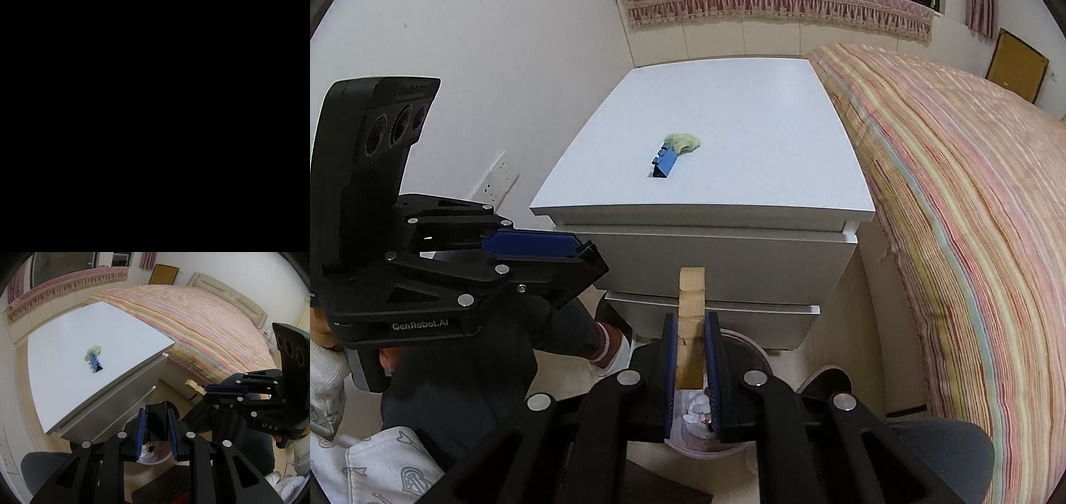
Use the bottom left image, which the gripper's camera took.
estimated depth of the wooden clothespin at <194, 387> ... 15.4 centimeters
camera depth of the black binder clip at <157, 422> ... 11.8 centimeters
camera proximity the spot at <188, 395> vs the spot at <218, 392> ... The spot at <218, 392>
depth to the spot at <215, 294> ... 153.6 centimeters
the wooden clothespin at <194, 387> distance from the black binder clip at <157, 422> ... 7.1 centimeters
